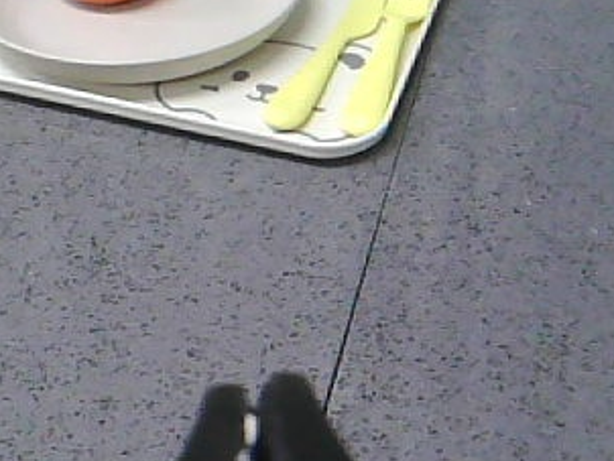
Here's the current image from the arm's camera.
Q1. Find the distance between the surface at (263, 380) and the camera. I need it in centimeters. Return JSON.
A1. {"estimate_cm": 38.8}

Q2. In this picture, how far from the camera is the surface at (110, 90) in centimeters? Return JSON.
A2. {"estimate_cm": 52.2}

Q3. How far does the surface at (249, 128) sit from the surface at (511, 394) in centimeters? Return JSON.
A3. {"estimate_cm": 18.0}

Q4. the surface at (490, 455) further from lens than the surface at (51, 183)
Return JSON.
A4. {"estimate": false}

